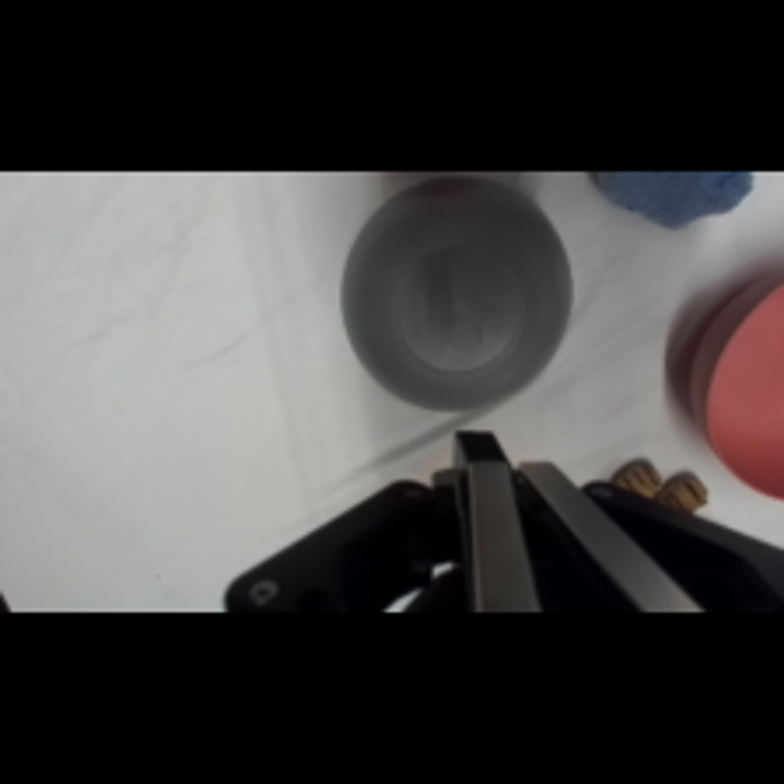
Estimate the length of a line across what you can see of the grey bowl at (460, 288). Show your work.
Real size ≈ 15.5 cm
Edge pixels: (344, 294), (572, 294)
Size in the image = 572 - 344 = 228 px
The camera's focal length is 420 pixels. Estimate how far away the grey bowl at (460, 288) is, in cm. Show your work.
Distance from the camera = focal length × real size / size in the image = 420 × 15.5 / 228 = 28.6 cm
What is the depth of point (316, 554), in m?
0.09
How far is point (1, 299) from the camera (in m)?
0.35
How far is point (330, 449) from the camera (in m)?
0.38
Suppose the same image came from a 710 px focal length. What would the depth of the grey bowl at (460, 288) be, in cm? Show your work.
Distance from the camera = focal length × real size / size in the image = 710 × 15.5 / 228 = 48.3 cm
